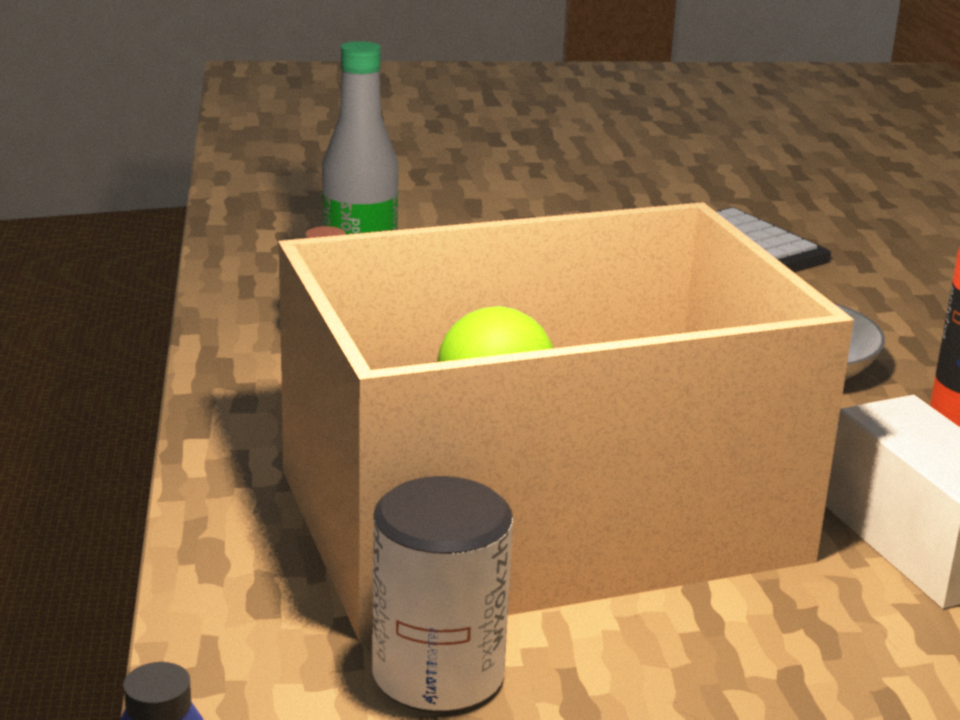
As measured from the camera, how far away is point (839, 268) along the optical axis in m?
1.447

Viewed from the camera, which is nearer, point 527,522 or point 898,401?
point 527,522

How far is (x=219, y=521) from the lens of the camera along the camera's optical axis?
102.5 centimetres

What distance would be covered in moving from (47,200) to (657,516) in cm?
309.0

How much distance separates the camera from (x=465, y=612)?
829 mm

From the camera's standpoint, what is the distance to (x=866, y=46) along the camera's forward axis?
14.063 ft

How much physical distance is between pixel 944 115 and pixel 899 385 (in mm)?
755

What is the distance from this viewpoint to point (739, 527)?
3.192 ft

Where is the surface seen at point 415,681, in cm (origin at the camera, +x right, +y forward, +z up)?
(-3.5, 84.8, -17.2)

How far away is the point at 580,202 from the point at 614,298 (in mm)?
489

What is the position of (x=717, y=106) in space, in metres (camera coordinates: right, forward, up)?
(0.283, 1.886, 0.302)

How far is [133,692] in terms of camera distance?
2.355 feet

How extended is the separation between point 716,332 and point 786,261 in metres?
0.536

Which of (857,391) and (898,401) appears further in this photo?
(857,391)

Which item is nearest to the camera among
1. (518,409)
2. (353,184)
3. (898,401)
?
(518,409)

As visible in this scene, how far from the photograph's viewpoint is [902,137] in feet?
5.918

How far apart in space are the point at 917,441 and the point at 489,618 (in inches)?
12.79

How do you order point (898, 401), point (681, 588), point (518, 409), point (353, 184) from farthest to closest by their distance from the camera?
point (353, 184), point (898, 401), point (681, 588), point (518, 409)

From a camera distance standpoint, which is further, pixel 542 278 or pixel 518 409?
pixel 542 278

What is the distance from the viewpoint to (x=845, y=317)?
934 millimetres

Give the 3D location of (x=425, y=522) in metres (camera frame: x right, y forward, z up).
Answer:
(-0.028, 0.827, -0.085)

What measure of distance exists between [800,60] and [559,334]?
333.8cm

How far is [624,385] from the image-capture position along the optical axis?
2.947 feet
